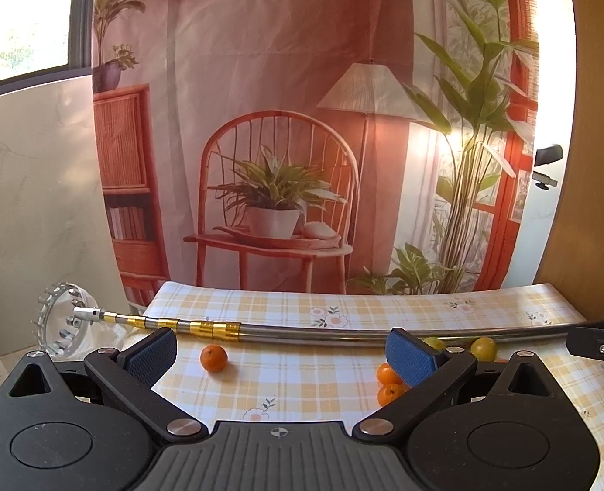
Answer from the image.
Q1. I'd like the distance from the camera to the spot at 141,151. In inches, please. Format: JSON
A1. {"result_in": 30.8}

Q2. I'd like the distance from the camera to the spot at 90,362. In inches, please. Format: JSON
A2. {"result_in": 3.1}

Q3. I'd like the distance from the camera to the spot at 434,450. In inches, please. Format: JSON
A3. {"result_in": 2.0}

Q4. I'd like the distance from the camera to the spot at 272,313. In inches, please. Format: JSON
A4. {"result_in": 21.8}

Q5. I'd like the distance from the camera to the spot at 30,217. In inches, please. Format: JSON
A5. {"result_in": 33.6}

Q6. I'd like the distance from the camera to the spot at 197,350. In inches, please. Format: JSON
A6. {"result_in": 17.8}

